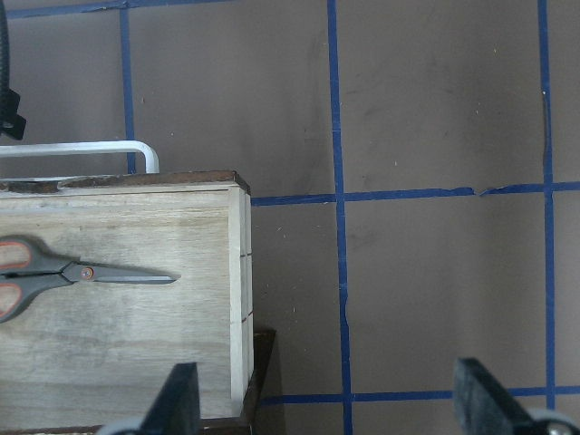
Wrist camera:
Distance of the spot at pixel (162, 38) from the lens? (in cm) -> 49.0 centimeters
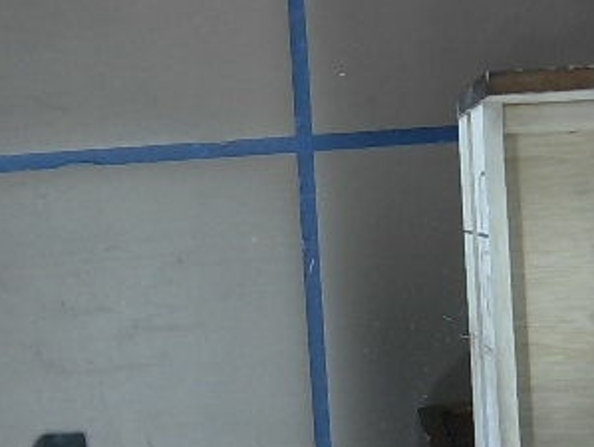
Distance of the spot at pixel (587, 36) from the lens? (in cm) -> 53.5 centimeters
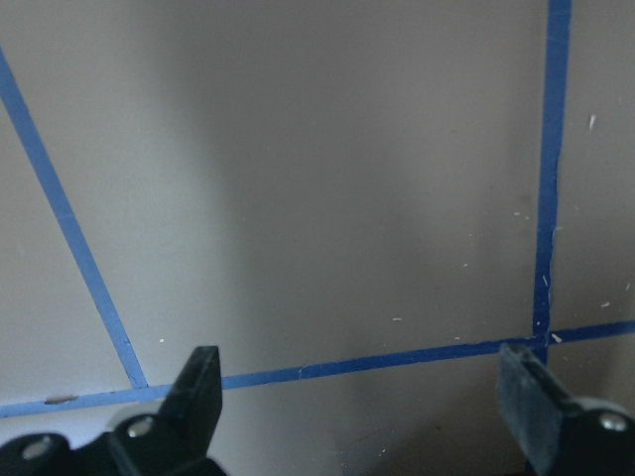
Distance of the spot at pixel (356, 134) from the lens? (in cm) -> 21.8 centimeters
